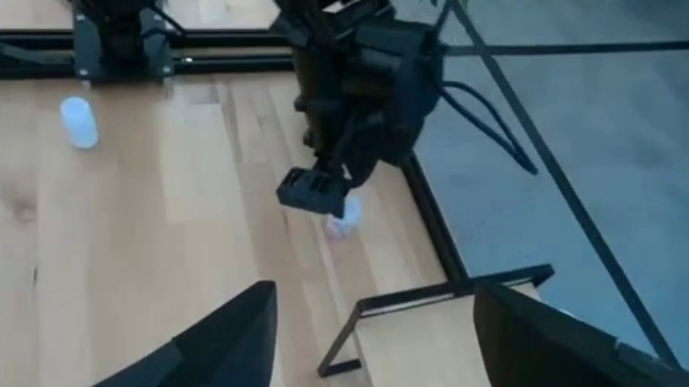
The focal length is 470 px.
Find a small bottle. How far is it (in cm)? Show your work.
Pixel: (80, 123)
Opposite edges: (71, 98), (86, 148)
Size in the image = sqrt((86 - 71)^2 + (148 - 98)^2) = 52 px
Real size ≈ 6.5 cm
Distance = focal length * real size / size in the image = 470 * 6.5 / 52 = 58.8 cm
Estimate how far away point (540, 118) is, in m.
2.154
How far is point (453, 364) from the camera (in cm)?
41.0
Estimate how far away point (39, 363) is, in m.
0.466
